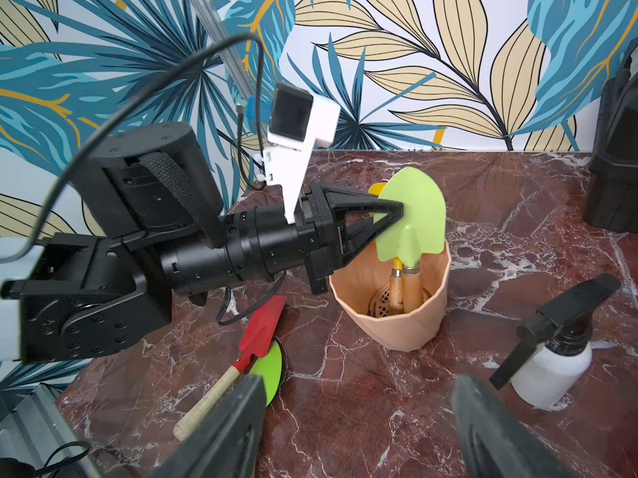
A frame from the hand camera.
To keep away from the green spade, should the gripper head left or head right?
left
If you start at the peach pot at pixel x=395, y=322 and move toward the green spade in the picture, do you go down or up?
up
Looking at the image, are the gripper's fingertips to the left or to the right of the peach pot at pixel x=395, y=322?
left
